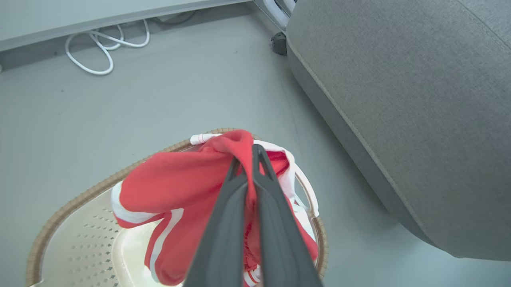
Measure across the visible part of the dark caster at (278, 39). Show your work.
Real span ≈ 6.3 cm
Edge pixels: (278, 32), (279, 54)
Apparent span = √((279 - 278)² + (54 - 32)²) = 22 px
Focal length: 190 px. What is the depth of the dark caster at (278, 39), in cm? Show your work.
Distance = focal length · real span / apparent span = 190 · 6.3 / 22 = 54.4 cm
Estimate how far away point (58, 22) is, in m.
0.368
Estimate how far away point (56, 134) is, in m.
0.365
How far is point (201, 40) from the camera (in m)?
0.550
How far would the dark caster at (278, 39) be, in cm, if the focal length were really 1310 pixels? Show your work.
Distance = focal length · real span / apparent span = 1310 · 6.3 / 22 = 375.1 cm
